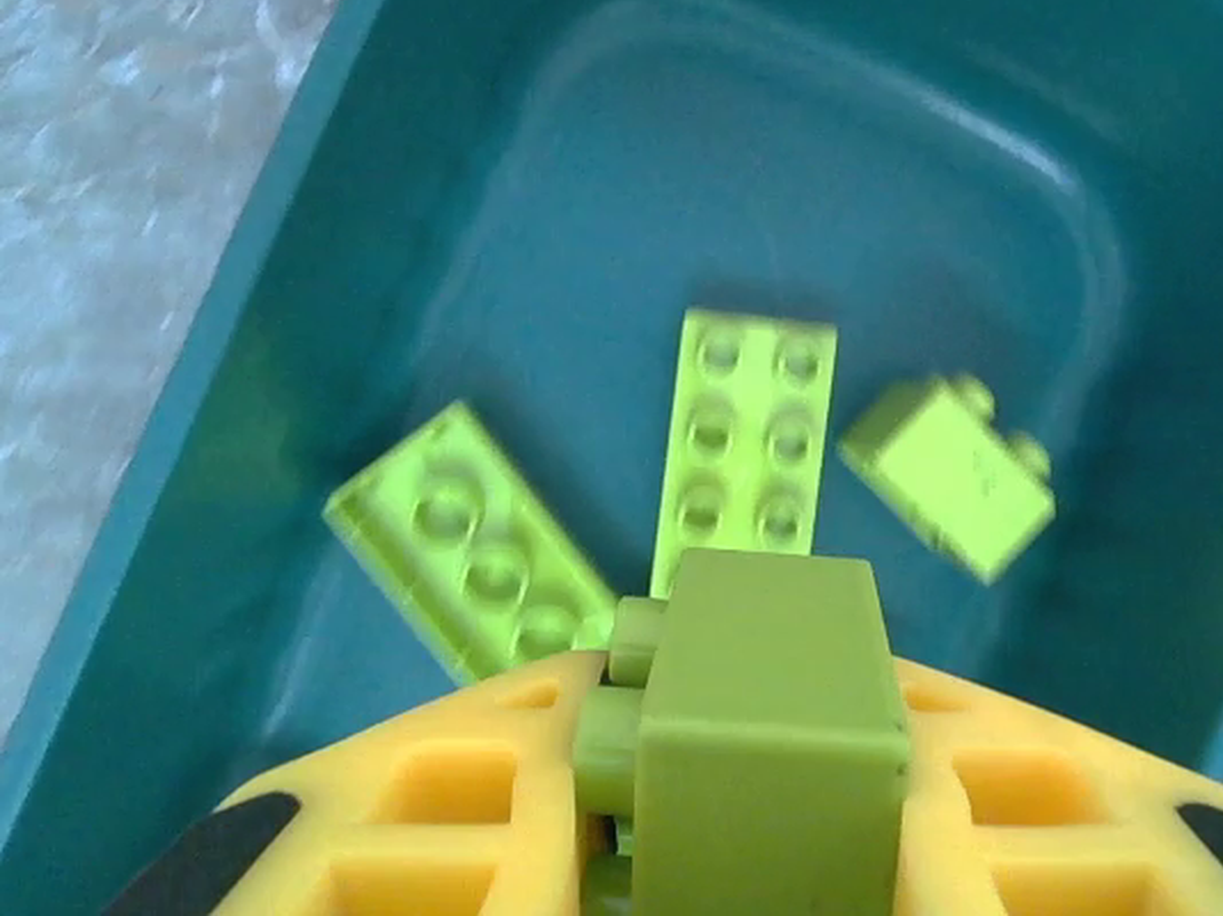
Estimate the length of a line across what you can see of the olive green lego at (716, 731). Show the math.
Actual size ~ 2.6 cm
Edges: (578, 731), (908, 731)
Size in the image = 908 - 578 = 330 px
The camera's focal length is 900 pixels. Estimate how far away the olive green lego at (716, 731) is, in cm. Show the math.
Depth = focal length * actual size / size in the image = 900 * 2.6 / 330 = 7.1 cm
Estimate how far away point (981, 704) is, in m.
0.078
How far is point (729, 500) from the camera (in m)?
0.180
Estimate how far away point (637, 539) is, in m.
0.189
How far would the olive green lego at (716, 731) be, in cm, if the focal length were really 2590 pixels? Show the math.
Depth = focal length * actual size / size in the image = 2590 * 2.6 / 330 = 20.4 cm
